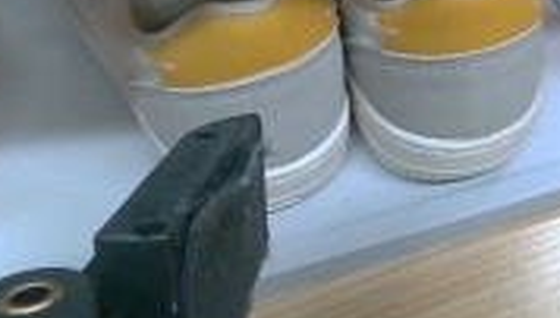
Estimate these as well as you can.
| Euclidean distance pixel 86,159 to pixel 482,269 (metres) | 0.128 |
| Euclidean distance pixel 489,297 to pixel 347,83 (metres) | 0.078 |
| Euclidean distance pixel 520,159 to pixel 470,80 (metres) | 0.053 |
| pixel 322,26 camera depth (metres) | 0.175 |
